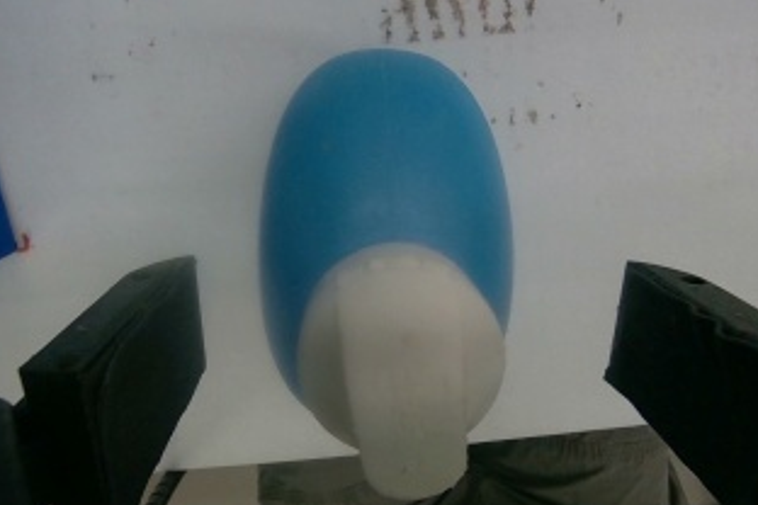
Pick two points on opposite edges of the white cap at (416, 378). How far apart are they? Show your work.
Actual size ~ 3.1 cm
Edges: (330, 273), (465, 438)
Size in pixels = sqrt((465 - 330)**2 + (438 - 273)**2) = 213 px
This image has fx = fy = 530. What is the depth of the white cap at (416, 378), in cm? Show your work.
Depth = focal length * actual size / size in pixels = 530 * 3.1 / 213 = 7.7 cm
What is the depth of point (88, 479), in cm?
6.7
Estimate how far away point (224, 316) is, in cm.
28.1
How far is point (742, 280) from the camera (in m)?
0.282
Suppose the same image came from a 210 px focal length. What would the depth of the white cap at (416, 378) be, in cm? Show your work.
Depth = focal length * actual size / size in pixels = 210 * 3.1 / 213 = 3.1 cm
